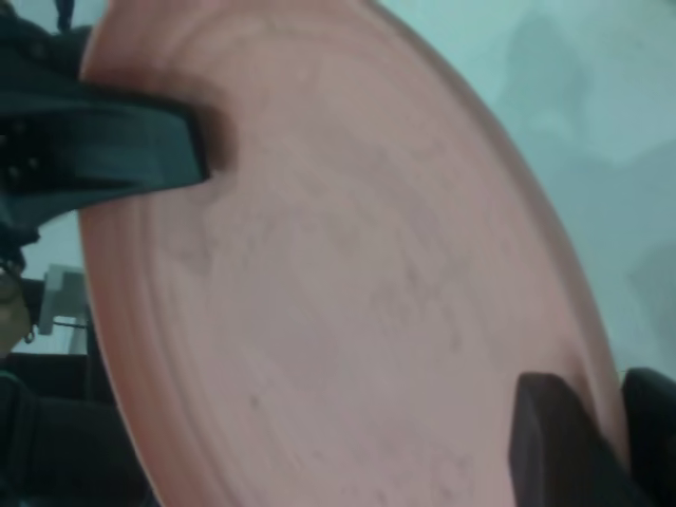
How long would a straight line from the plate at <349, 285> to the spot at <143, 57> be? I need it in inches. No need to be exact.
4

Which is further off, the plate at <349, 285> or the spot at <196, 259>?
spot at <196, 259>

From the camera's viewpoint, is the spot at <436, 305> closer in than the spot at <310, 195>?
Yep

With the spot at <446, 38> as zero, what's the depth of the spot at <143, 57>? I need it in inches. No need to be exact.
-9

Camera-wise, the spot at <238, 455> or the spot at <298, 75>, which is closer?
spot at <298, 75>

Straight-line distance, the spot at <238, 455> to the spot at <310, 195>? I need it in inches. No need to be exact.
4

